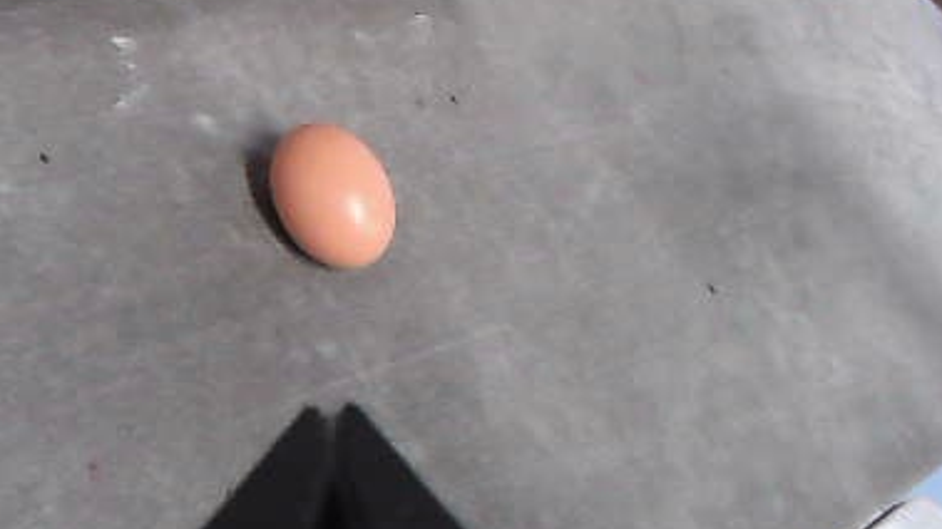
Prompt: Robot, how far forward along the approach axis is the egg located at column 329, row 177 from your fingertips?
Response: 0.290 metres along the approach axis.

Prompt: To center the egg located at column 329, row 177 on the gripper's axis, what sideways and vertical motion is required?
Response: You'd move 0.003 metres to the left and 0.082 metres down.

